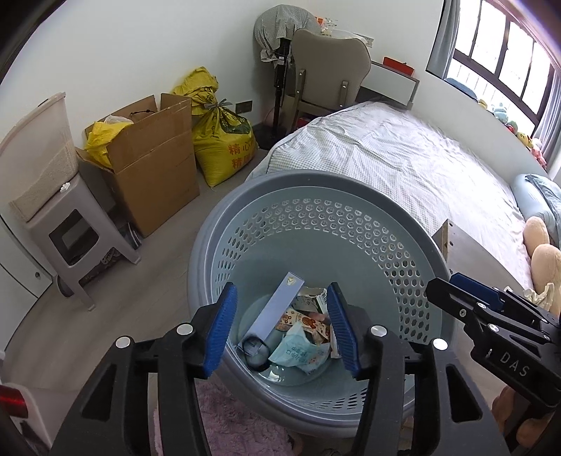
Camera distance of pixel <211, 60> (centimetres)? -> 84.5cm
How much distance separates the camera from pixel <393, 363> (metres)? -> 0.056m
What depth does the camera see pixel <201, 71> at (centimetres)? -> 79.9cm
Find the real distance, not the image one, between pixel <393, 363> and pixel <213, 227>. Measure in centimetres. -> 14.7cm
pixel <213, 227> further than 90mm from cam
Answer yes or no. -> yes
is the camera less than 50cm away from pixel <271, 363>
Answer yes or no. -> yes
